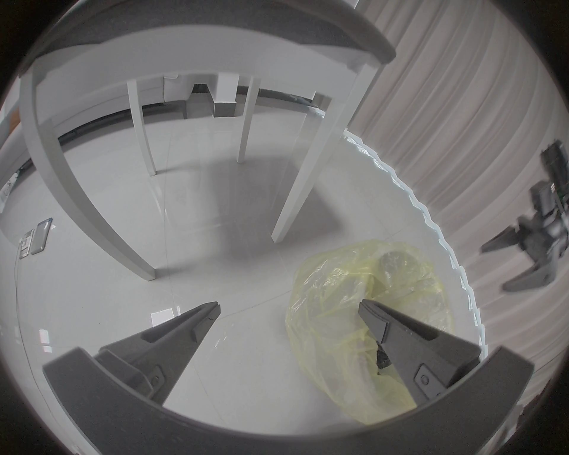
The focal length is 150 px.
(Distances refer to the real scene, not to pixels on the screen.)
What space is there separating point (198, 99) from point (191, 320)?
5.128 ft

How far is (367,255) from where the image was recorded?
0.547ft

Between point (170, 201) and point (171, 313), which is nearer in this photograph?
point (171, 313)

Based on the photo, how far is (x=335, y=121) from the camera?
16.8 cm

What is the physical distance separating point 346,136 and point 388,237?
3.876 feet

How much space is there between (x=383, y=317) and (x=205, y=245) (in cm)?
38.6

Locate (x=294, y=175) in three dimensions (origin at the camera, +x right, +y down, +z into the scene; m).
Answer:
(0.039, -0.223, 0.626)

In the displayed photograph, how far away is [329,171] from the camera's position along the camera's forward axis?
746 mm

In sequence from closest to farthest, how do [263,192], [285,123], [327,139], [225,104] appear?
[327,139] → [263,192] → [225,104] → [285,123]

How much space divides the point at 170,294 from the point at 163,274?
50 millimetres

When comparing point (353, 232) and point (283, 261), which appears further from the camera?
point (353, 232)

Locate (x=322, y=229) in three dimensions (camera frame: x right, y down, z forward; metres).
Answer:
(0.124, 0.003, 0.502)

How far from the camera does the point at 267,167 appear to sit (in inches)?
23.86

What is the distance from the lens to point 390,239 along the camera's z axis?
0.617 metres

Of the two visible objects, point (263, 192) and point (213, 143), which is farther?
point (213, 143)

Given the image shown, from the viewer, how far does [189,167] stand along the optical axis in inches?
19.15

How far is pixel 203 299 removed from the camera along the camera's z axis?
0.290 meters

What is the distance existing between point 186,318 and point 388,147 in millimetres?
1513

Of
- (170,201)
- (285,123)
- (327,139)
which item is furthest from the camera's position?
(285,123)

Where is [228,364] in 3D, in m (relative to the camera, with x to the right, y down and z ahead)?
(-0.113, 0.271, 0.231)

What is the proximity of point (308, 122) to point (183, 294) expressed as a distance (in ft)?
4.714

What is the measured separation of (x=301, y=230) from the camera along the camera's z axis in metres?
0.474

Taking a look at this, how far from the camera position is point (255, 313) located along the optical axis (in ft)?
1.010
